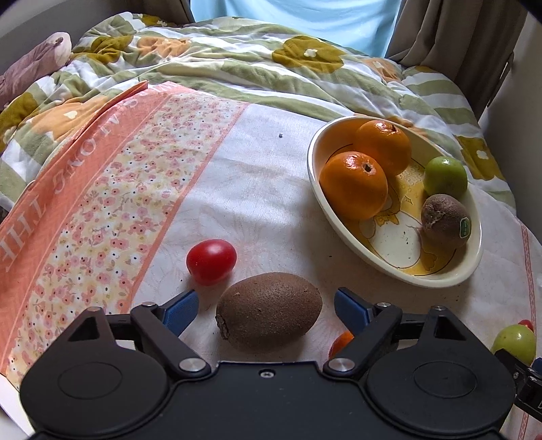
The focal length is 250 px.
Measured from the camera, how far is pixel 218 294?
0.575 feet

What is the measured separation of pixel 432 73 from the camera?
73.5 centimetres

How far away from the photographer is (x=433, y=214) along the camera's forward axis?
18.6cm

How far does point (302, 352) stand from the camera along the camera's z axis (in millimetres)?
160

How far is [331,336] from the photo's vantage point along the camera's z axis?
16.7cm

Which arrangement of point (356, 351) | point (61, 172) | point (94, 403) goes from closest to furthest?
1. point (94, 403)
2. point (356, 351)
3. point (61, 172)

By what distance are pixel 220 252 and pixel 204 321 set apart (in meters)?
0.05

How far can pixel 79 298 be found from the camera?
0.520 feet

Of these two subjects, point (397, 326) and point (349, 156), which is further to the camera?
point (349, 156)

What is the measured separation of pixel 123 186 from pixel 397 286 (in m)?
0.26

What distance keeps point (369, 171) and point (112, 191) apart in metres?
0.23

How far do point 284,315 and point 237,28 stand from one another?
3.916 feet

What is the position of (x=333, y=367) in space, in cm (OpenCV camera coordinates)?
(1.8, 3.6, 6.0)

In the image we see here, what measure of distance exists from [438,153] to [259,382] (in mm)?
307

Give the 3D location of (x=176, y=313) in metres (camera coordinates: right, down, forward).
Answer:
(-0.045, 0.039, 0.115)

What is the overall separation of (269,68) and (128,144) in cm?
62.1

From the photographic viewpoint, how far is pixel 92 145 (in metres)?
0.24

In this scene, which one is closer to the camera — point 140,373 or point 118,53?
point 140,373

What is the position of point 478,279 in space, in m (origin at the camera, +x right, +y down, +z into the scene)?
(0.229, 0.048, 0.199)

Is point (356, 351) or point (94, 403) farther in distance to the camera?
point (356, 351)

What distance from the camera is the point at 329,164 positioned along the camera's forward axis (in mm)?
190

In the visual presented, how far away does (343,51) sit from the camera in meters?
0.70

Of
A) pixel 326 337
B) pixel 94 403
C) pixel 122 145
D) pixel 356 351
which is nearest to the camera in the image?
pixel 94 403
